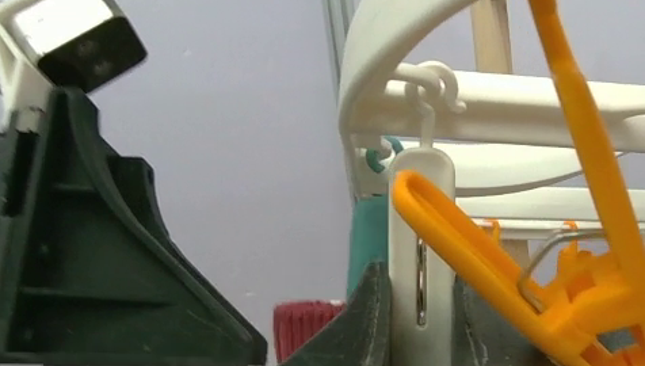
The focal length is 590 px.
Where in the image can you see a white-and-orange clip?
[426,243]

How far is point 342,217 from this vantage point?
84.8 centimetres

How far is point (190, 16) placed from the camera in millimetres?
745

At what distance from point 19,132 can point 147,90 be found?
48.4 cm

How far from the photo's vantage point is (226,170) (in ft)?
2.493

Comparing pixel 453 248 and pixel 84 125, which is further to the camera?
pixel 84 125

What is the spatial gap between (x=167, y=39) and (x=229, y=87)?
0.286 ft

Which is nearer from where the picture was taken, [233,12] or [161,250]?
[161,250]

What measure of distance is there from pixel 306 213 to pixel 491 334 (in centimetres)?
72.8

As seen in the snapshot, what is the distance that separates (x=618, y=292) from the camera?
0.086 metres

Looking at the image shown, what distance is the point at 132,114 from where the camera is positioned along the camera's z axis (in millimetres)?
706

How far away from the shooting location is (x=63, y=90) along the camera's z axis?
0.802 feet

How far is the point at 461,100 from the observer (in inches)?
4.86

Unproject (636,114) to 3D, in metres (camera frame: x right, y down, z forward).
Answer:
(0.073, -0.016, 0.128)

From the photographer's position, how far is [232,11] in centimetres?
77.0

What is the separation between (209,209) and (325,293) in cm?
20.7

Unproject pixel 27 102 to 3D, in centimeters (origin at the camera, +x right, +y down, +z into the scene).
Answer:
(-11.7, -3.2, 26.2)
